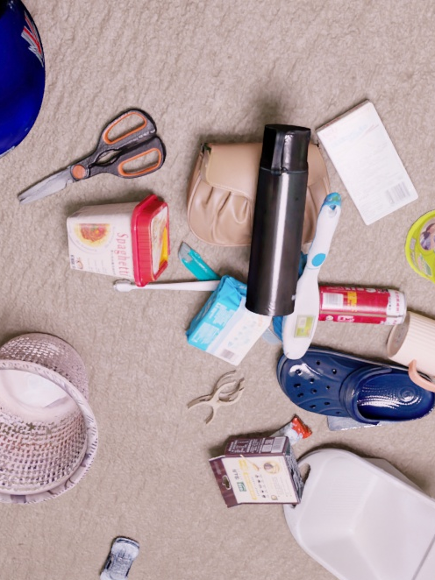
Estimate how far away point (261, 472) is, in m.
1.272
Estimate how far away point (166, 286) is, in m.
1.193
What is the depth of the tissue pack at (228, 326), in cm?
119.2
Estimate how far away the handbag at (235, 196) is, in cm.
111.3
